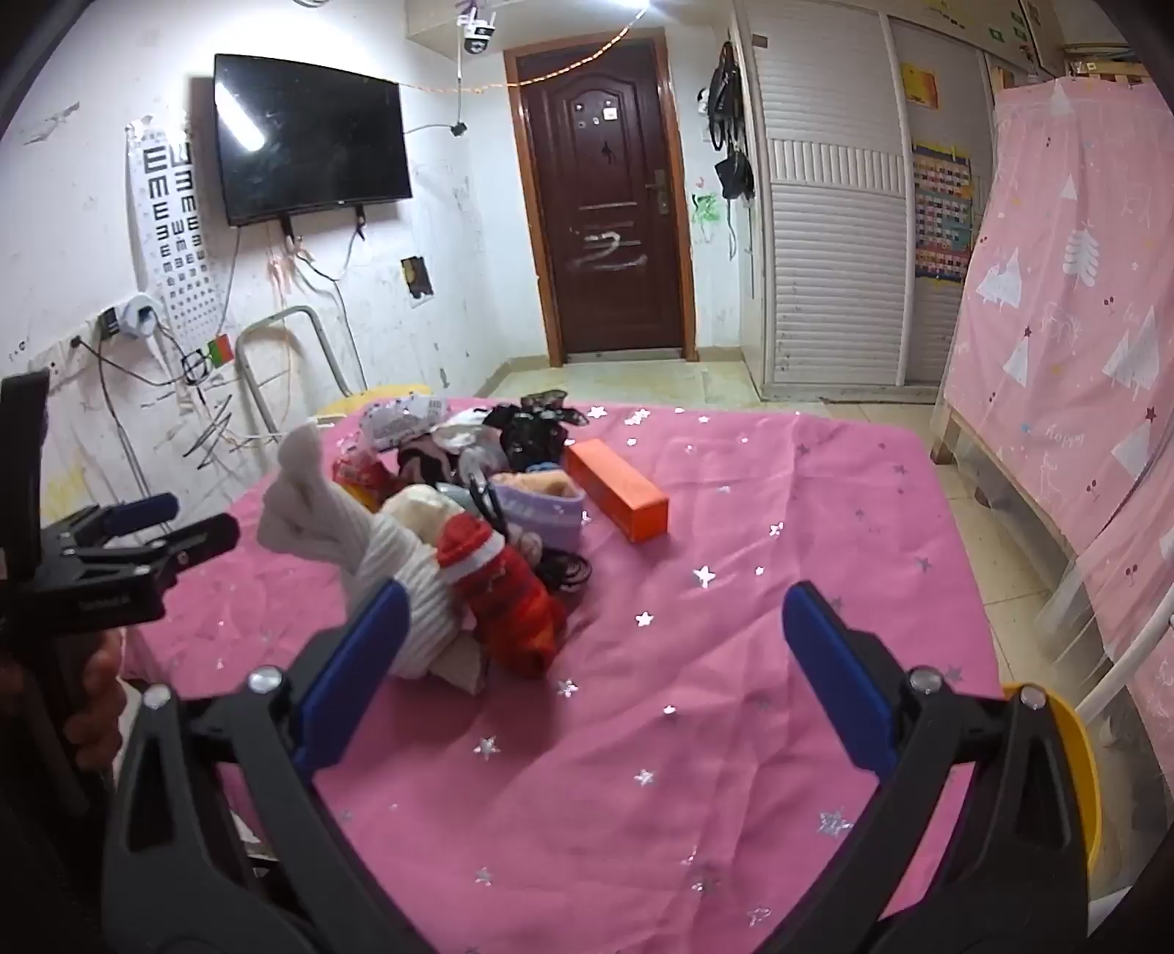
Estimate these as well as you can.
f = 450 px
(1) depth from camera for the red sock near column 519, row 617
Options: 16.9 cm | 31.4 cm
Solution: 16.9 cm
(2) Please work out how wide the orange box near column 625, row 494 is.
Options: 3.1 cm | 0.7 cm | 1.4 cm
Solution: 3.1 cm
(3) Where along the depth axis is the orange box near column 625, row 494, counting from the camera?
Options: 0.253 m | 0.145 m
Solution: 0.253 m
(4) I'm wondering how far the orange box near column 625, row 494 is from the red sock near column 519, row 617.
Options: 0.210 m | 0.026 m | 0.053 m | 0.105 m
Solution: 0.105 m
